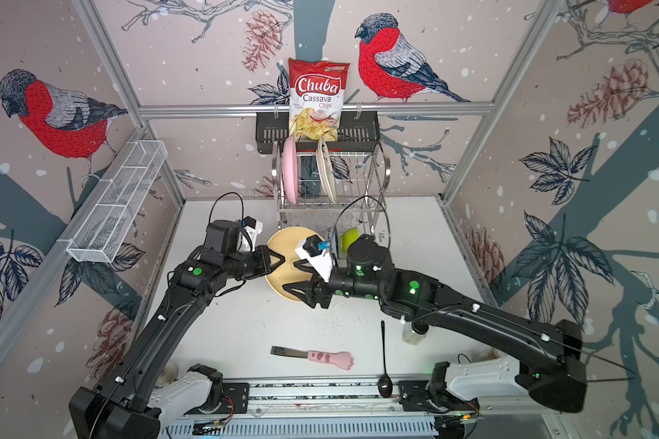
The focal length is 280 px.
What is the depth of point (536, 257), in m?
0.798
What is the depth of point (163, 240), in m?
1.156
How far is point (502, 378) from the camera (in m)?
0.511
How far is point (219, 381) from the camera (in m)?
0.666
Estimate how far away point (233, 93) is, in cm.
93.2
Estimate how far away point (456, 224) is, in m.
1.198
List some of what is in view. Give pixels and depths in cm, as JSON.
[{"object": "white floral plate", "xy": [327, 167], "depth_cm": 88.5}, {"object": "pink plate", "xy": [289, 159], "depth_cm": 71.2}, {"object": "white wire mesh shelf", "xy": [113, 204], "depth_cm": 78.2}, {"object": "black spoon", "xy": [385, 388], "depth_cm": 76.0}, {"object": "red cassava chips bag", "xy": [316, 92], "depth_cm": 84.5}]
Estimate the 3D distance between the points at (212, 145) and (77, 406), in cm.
89.5
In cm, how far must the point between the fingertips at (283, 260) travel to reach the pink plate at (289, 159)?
26.2
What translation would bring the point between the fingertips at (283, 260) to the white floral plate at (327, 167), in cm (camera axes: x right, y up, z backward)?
13.0, 27.4, -15.6
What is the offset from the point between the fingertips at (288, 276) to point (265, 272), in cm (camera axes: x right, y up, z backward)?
-5.1, 0.9, 0.0
